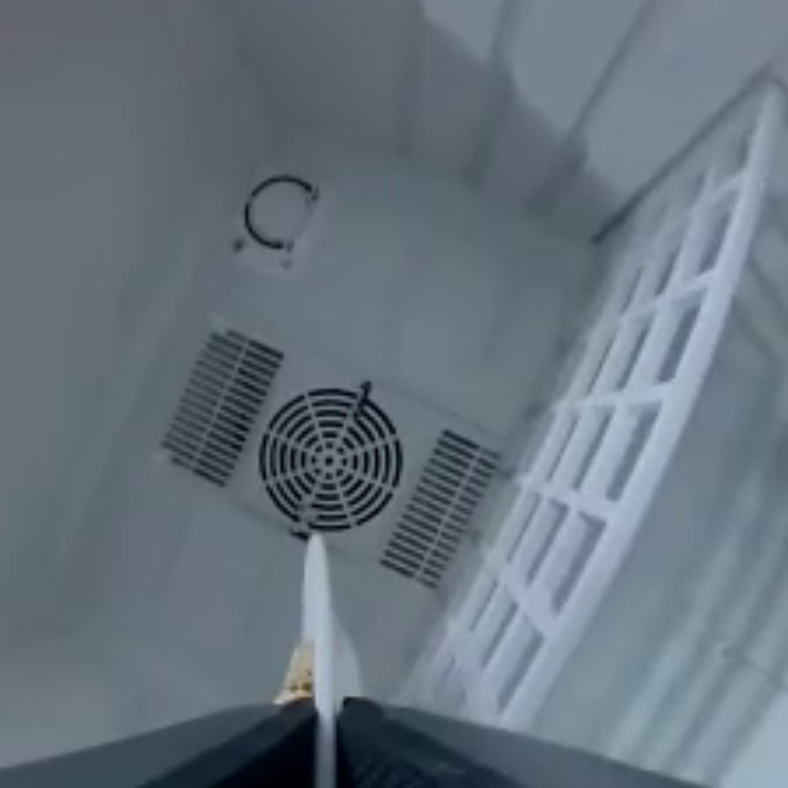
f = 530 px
1. the depth at the round fan grille at column 327, row 457?
30.3 cm.
2. How far should the jaws open to grab the round fan grille at column 327, row 457?
8.3 cm.
